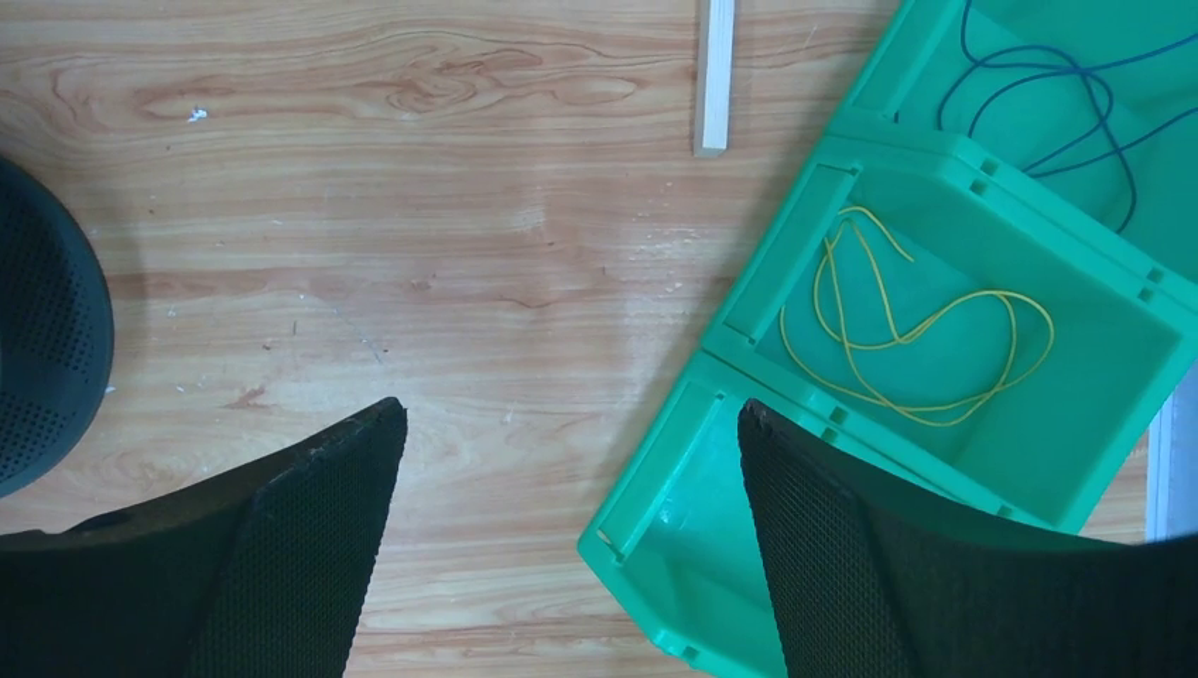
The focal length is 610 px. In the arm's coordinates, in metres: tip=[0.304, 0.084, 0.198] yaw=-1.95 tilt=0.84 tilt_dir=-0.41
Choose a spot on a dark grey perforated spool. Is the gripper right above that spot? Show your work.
Dark grey perforated spool: pixel (55, 307)
Going straight down, the gripper lands at: (573, 362)
Error right in the image ≈ -0.258 m
Error up in the image ≈ 0.029 m
Image right, in the arm's axes = (cos(yaw), sin(yaw)) = (cos(-1.95), sin(-1.95)) = (-0.370, -0.929)
Image up, in the arm's axes = (-sin(yaw), cos(yaw)) = (0.929, -0.370)
Move = error right * image right + error up * image up = -0.258 * (-0.370, -0.929) + 0.029 * (0.929, -0.370) = (0.122, 0.229) m
New position = tip + move = (0.304, 0.084) + (0.122, 0.229) = (0.426, 0.313) m
Length of the move = sqrt(0.122^2 + 0.229^2) = 0.259 m
Lined up (within 0.02 m)? 0.259 >= 0.02, so no
